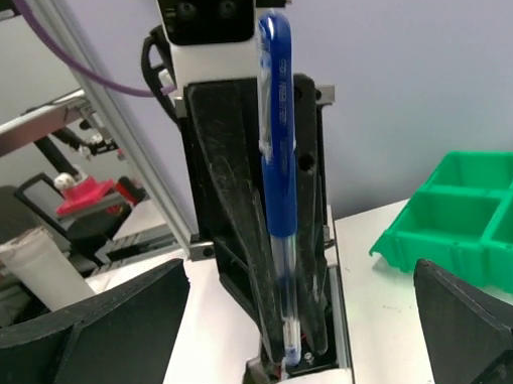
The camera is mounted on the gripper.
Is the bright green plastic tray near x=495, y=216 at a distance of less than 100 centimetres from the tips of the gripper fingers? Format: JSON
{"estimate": true}

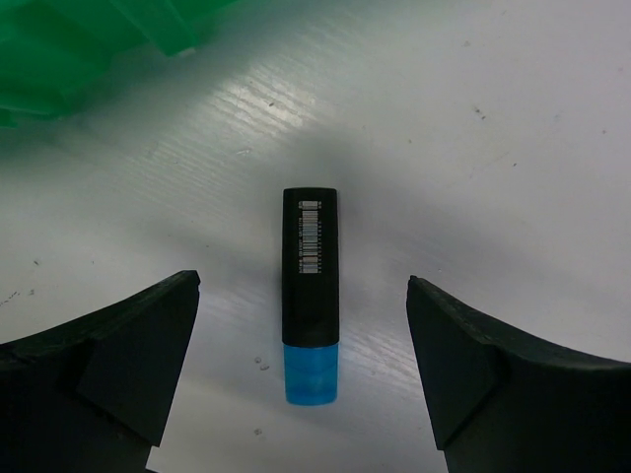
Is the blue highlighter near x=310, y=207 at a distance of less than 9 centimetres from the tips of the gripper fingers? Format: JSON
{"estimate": true}

